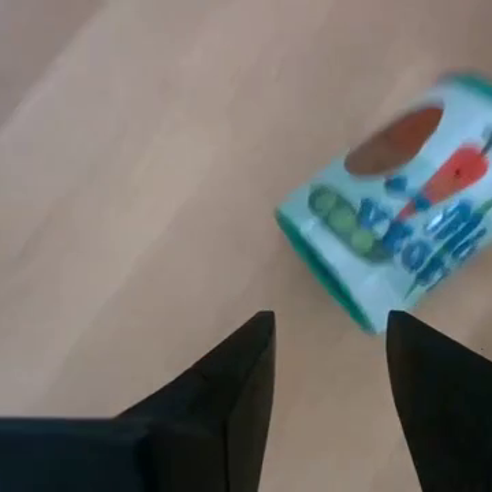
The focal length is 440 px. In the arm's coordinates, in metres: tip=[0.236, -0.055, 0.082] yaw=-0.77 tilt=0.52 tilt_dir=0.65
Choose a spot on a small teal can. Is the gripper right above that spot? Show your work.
Small teal can: at (418, 197)
Going straight down, the gripper lands at: (293, 325)
Offset right in the image ≈ 0.036 m
Offset up in the image ≈ 0.042 m
Image right, in the arm's axes = (cos(yaw), sin(yaw)) = (cos(-0.77), sin(-0.77)) = (0.718, -0.696)
Image up, in the arm's axes = (-sin(yaw), cos(yaw)) = (0.696, 0.718)
Move = offset right * image right + offset up * image up = 0.036 * (0.718, -0.696) + 0.042 * (0.696, 0.718) = (0.055, 0.005) m
New position = tip + move = (0.236, -0.055) + (0.055, 0.005) = (0.291, -0.050) m
Distance to move = sqrt(0.055^2 + 0.005^2) = 0.055 m
Lined up (within 0.02 m)? 0.055 >= 0.02, so no
